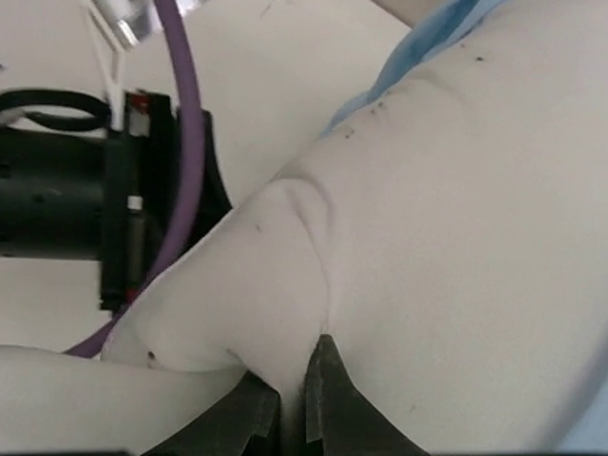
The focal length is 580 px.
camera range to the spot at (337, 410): 9.1 centimetres
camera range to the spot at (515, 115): 15.3 centimetres
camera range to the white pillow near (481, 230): 14.0 centimetres
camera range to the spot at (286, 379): 10.8 centimetres
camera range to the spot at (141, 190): 24.3 centimetres
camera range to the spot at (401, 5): 49.0 centimetres
